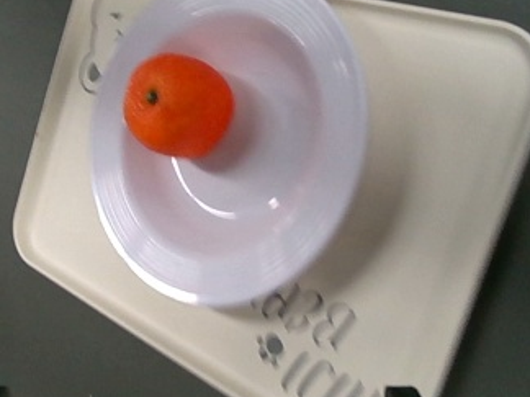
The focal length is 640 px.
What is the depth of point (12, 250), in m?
0.574
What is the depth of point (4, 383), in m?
0.566
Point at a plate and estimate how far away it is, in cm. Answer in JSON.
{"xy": [220, 227], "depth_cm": 44.2}
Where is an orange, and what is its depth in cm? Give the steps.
Pixel: (177, 100)
Edge pixels: (126, 92), (230, 119)
Span in the image = √((230 − 126)² + (119 − 92)²) = 107 px
Actual span ≈ 7.0 cm
Distance = focal length × actual span / span in the image = 640 × 7.0 / 107 = 41.9 cm
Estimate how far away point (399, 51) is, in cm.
37.9
